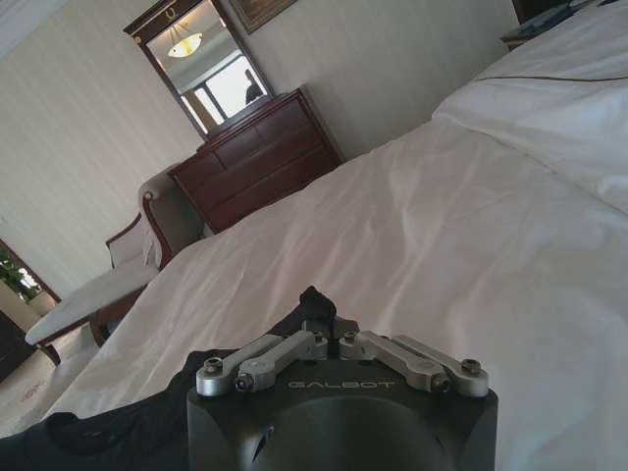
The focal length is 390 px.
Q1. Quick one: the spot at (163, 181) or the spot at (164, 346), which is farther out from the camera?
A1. spot at (163, 181)

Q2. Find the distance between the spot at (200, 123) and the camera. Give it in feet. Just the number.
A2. 10.1

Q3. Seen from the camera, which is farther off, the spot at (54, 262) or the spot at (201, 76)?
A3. spot at (54, 262)

